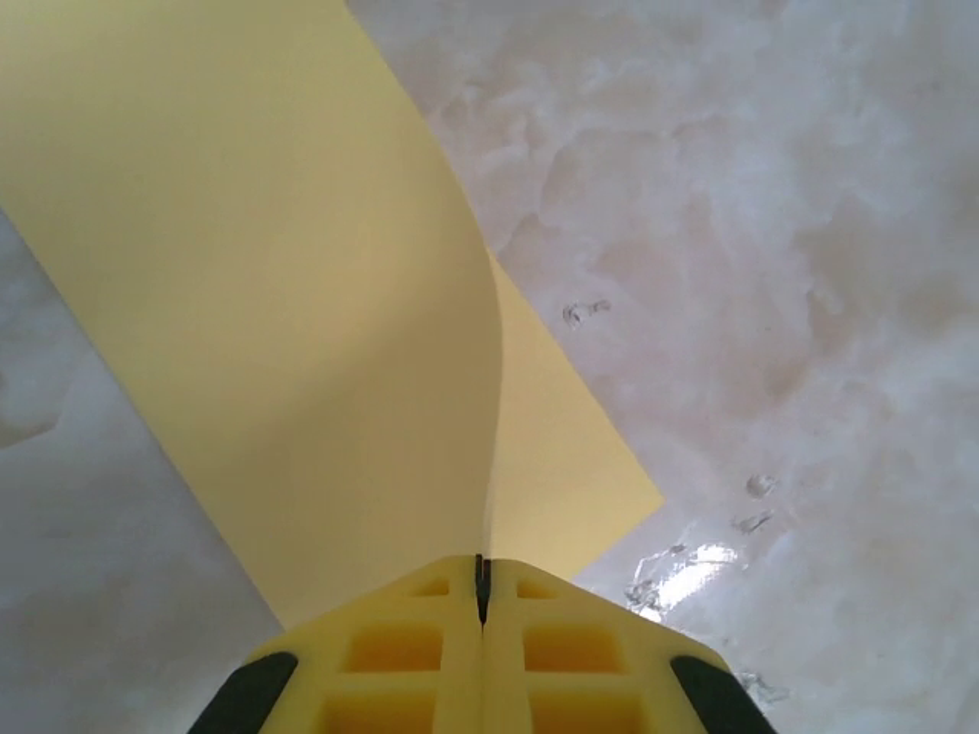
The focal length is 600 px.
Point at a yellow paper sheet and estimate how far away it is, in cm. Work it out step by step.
Pixel: (225, 182)
Edges: (129, 393), (452, 178)
Span in pixels = √((452 - 129)² + (393 - 178)²) = 388 px
True span ≈ 10.2 cm
Depth = focal length · true span / span in pixels = 600 · 10.2 / 388 = 15.8 cm
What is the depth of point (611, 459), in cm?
16.5
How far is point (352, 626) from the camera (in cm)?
7.0
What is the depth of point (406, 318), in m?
0.162
